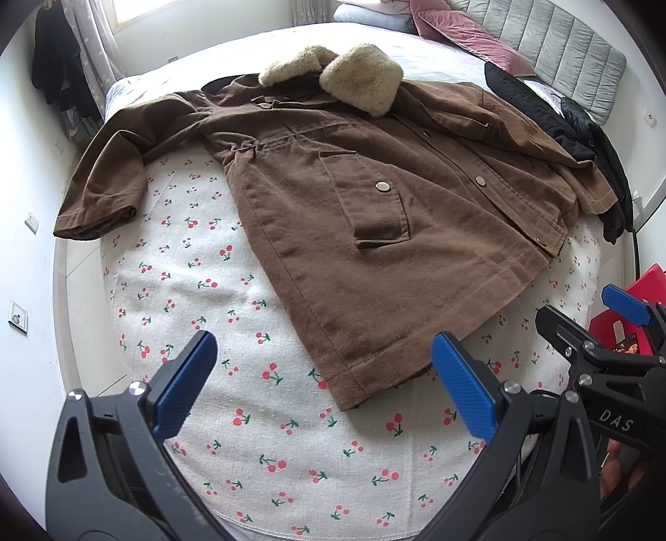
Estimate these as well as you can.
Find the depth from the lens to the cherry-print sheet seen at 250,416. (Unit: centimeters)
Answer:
16cm
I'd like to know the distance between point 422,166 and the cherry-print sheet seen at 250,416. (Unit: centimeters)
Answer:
32cm
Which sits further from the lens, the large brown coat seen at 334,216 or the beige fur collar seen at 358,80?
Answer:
the beige fur collar
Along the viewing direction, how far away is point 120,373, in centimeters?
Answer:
16cm
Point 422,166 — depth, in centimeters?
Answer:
28cm
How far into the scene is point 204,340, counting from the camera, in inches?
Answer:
4in
